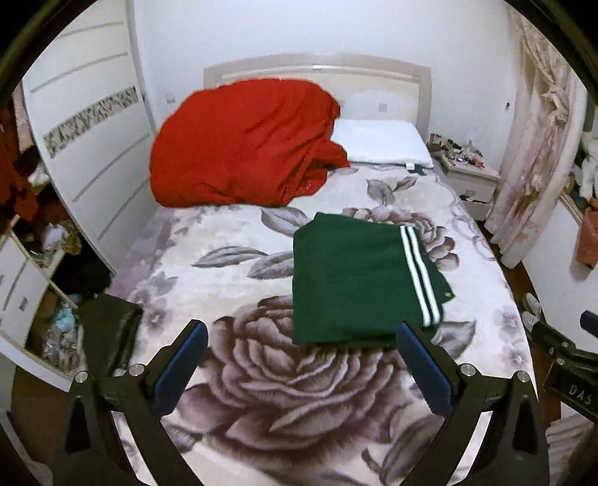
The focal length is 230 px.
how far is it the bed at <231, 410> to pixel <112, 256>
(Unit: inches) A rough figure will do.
Just about 50 in.
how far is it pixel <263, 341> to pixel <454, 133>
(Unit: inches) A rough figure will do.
Just about 65 in.
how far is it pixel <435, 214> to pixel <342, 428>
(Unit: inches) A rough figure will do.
Just about 29 in.
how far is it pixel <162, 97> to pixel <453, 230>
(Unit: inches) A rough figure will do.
Just about 75 in.
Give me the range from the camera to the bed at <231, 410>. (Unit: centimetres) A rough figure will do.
I'd say 36 cm.
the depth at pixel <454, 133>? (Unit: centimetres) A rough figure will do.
Around 114 cm.
